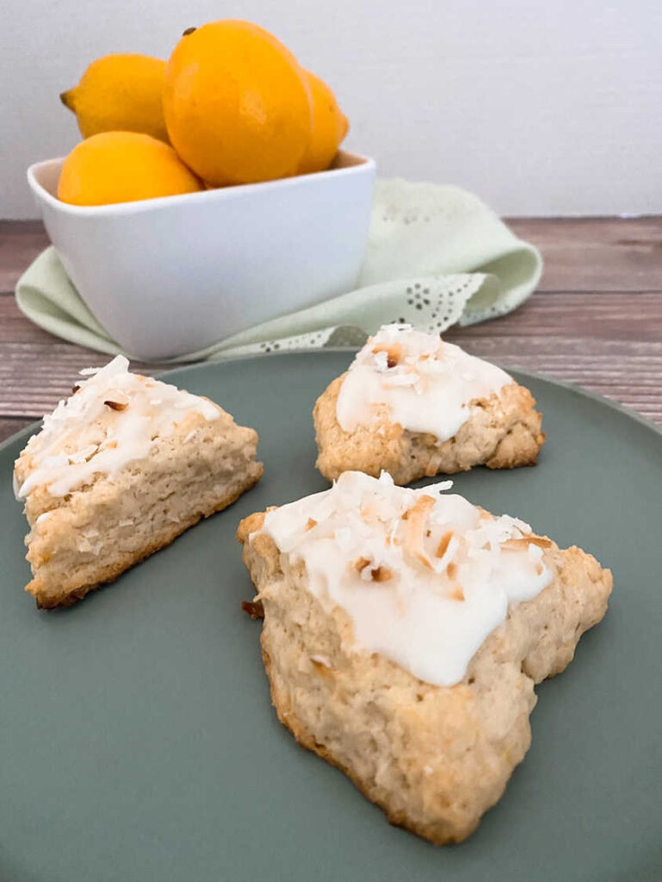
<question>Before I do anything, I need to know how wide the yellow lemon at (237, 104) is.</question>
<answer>approximately 6.3cm</answer>
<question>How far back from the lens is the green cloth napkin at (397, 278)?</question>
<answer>approximately 55.4cm</answer>
